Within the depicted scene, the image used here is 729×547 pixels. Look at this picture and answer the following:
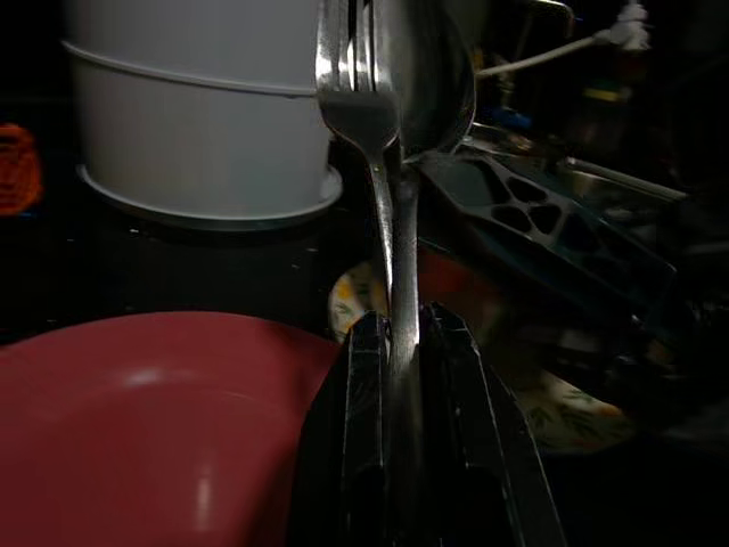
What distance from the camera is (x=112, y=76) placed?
12.03 inches

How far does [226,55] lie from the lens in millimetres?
297

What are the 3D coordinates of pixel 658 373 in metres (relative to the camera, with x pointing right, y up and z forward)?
(0.079, -0.028, 0.125)

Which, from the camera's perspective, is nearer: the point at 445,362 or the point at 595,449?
the point at 445,362

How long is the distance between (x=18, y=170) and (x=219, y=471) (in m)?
0.26

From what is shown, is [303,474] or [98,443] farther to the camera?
[98,443]

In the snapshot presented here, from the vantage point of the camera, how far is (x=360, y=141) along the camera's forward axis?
5.03 inches

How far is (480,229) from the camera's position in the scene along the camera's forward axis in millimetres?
118

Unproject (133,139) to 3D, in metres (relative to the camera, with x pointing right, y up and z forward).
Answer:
(-0.165, 0.091, 0.322)

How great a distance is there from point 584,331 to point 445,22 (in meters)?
0.10

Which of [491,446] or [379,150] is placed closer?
[491,446]

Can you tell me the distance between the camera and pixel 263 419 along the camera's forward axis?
0.641 feet

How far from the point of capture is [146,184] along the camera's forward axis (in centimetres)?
33.3

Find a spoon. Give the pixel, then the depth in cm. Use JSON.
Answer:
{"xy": [439, 81], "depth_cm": 13.9}

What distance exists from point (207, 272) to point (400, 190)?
0.721 feet

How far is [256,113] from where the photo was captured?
1.049ft

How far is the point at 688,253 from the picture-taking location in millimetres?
121

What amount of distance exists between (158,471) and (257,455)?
36 mm
